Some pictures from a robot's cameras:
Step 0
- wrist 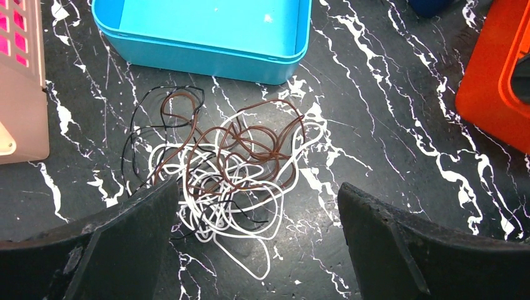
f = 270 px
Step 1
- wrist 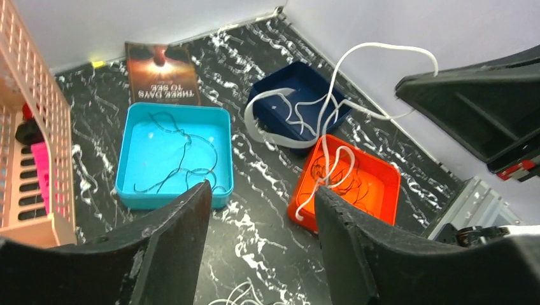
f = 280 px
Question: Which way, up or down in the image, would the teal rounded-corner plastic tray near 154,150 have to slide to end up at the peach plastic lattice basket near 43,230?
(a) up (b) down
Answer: (b) down

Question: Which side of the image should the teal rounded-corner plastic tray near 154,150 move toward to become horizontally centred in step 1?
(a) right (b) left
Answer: (a) right

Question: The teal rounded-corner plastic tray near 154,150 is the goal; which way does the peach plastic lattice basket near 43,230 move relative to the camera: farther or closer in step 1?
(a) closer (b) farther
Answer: (b) farther

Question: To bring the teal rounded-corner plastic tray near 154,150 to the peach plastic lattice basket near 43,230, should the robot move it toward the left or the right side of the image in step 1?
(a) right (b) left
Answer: (b) left

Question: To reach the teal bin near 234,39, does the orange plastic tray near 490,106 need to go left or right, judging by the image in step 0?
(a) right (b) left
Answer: (b) left

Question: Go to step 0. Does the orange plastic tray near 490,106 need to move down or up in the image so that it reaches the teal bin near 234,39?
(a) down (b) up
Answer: (b) up

